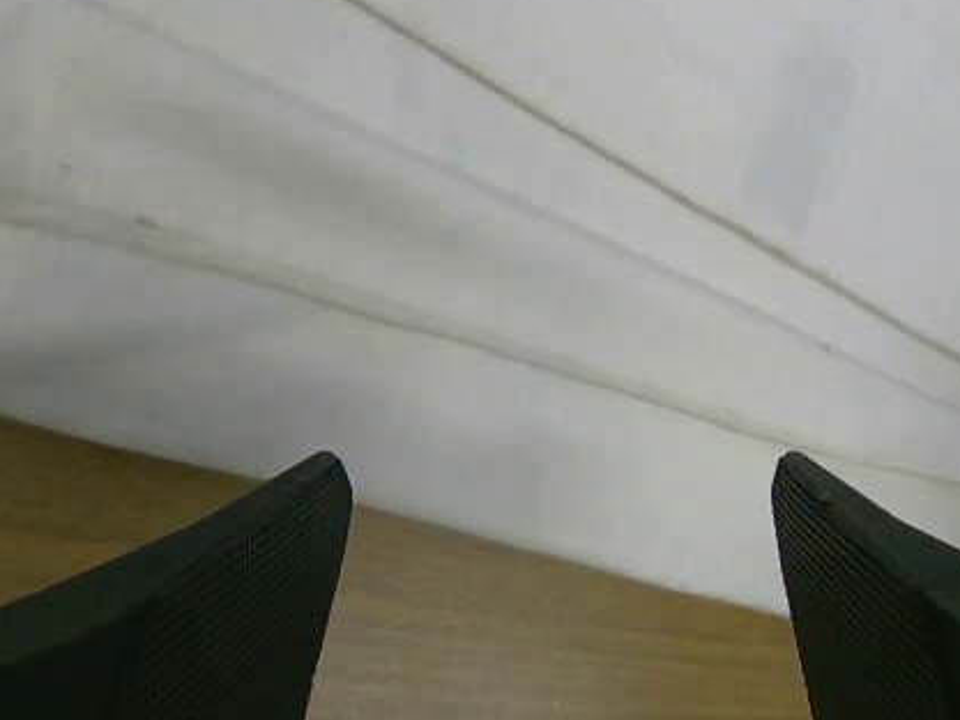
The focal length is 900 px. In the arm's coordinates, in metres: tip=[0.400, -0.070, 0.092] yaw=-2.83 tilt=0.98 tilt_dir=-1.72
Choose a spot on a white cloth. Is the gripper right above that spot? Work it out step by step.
White cloth: pixel (150, 247)
Spot straight below the gripper: (394, 435)
Error right in the image ~ -0.051 m
Error up in the image ~ 0.042 m
Image right, in the arm's axes = (cos(yaw), sin(yaw)) = (cos(-2.83), sin(-2.83)) = (-0.952, -0.307)
Image up, in the arm's axes = (-sin(yaw), cos(yaw)) = (0.307, -0.952)
Move = error right * image right + error up * image up = -0.051 * (-0.952, -0.307) + 0.042 * (0.307, -0.952) = (0.061, -0.024) m
Target = tip + move = (0.400, -0.070) + (0.061, -0.024) = (0.461, -0.094) m
Length of the move = sqrt(0.061**2 + (-0.024)**2) = 0.066 m
Lined up (within 0.02 m)? 0.066 >= 0.02, so no
